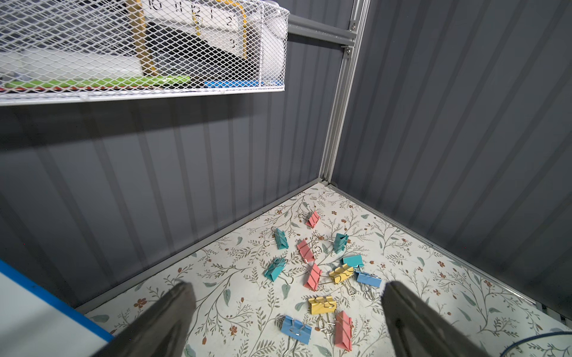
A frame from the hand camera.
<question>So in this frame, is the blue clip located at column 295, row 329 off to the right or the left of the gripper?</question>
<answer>Right</answer>
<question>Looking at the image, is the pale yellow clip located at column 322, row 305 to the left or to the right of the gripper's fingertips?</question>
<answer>Right</answer>
